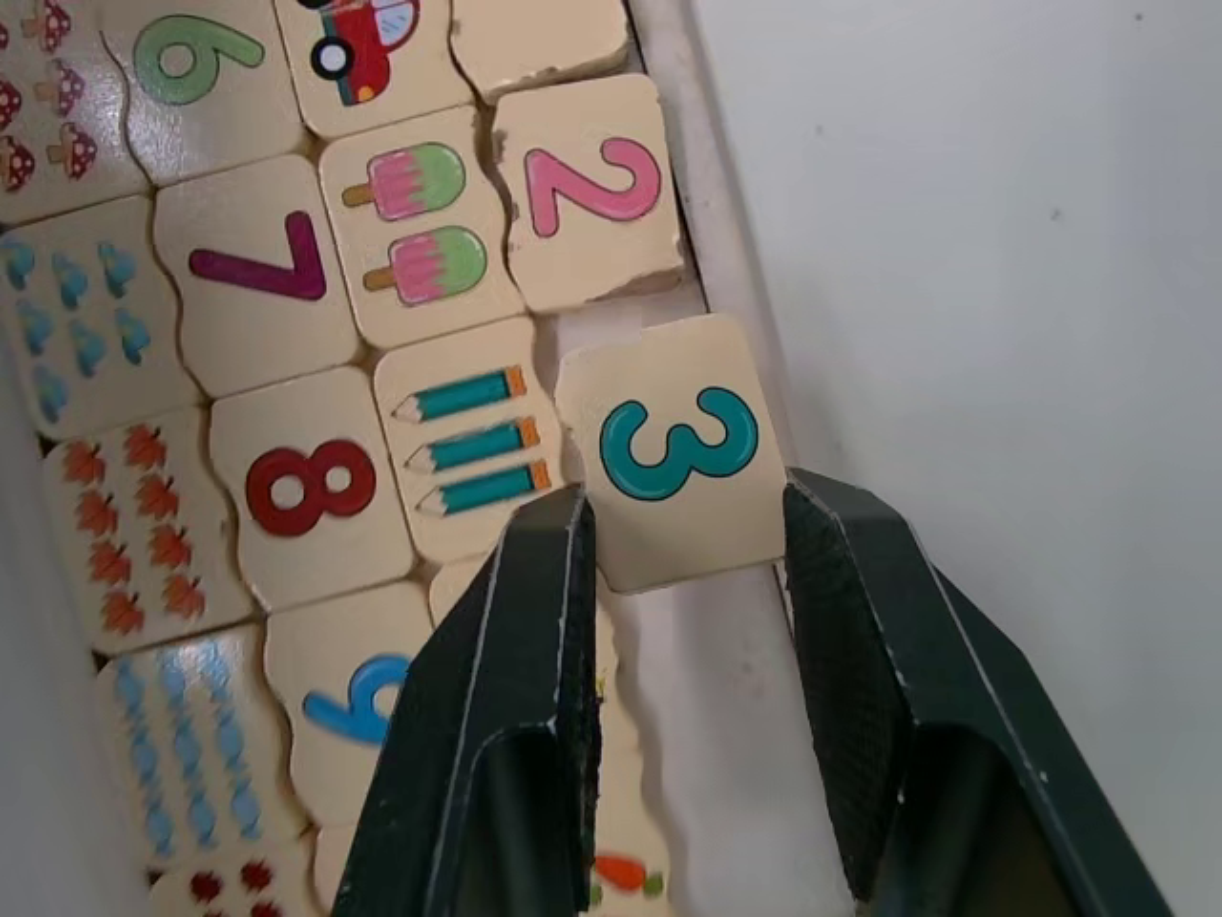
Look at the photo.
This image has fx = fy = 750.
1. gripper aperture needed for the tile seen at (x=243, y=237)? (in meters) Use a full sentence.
The tile seen at (x=243, y=237) is roughly 0.026 m across.
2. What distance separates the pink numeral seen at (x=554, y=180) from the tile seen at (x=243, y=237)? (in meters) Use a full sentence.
Between the pink numeral seen at (x=554, y=180) and the tile seen at (x=243, y=237), the distance is 0.052 m.
